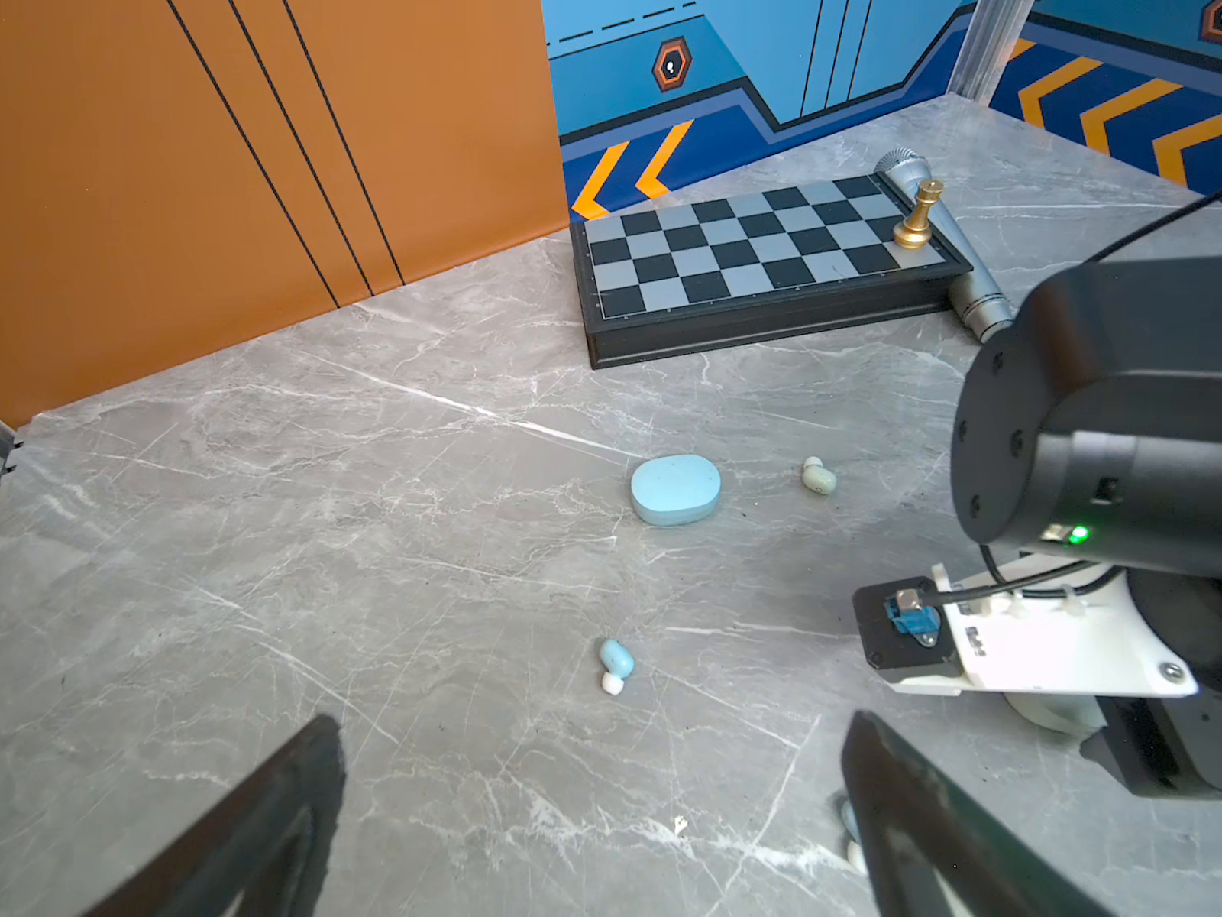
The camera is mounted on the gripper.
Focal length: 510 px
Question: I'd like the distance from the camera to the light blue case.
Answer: 33.8 centimeters

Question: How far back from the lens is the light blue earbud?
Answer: 28.9 centimeters

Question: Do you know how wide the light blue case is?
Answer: 5.9 centimeters

